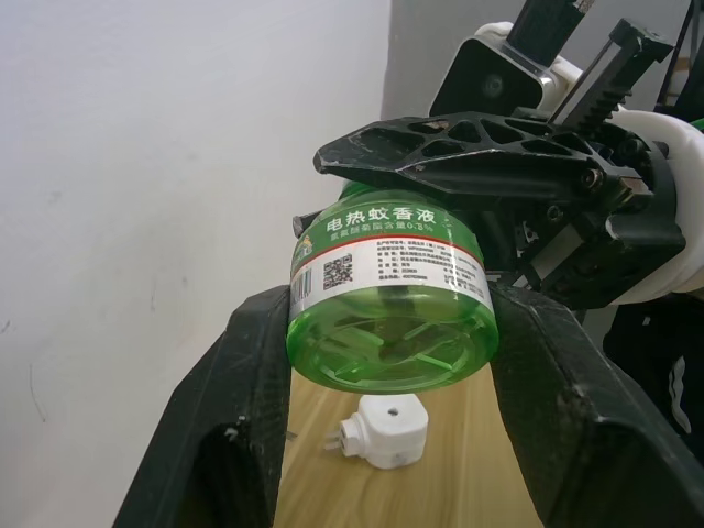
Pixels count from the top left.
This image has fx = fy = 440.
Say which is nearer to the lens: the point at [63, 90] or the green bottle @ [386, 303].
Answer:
the green bottle @ [386, 303]
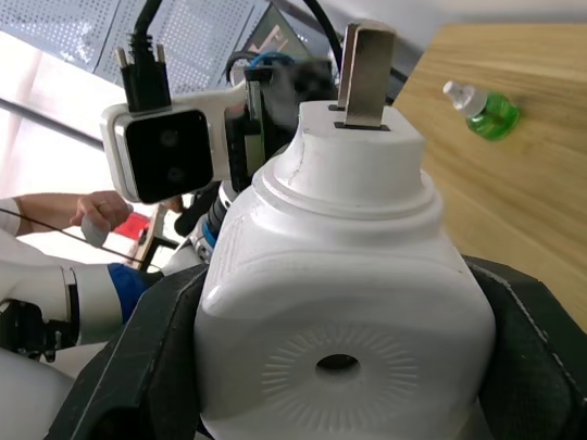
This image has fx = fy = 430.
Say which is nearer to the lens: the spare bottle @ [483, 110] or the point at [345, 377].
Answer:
the point at [345, 377]
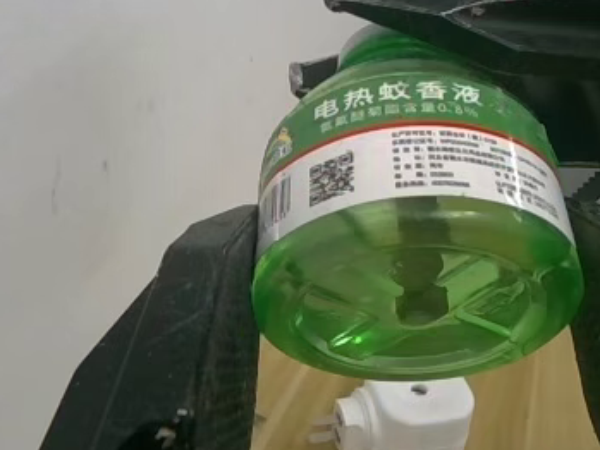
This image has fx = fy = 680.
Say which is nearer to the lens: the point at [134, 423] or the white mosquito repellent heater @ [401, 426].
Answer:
the point at [134, 423]
